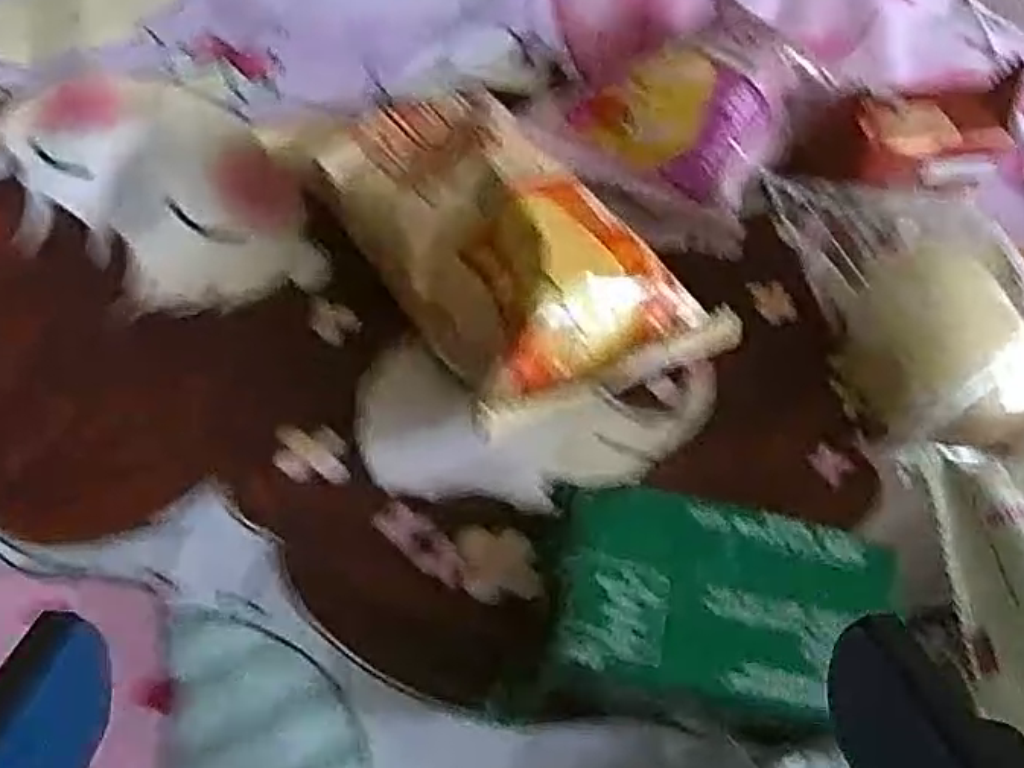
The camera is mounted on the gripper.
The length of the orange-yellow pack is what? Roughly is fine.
~9 centimeters

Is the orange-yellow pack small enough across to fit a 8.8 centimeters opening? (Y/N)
Y

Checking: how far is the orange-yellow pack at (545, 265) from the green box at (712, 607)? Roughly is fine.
~7 centimeters

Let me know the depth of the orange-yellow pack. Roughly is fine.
~18 centimeters

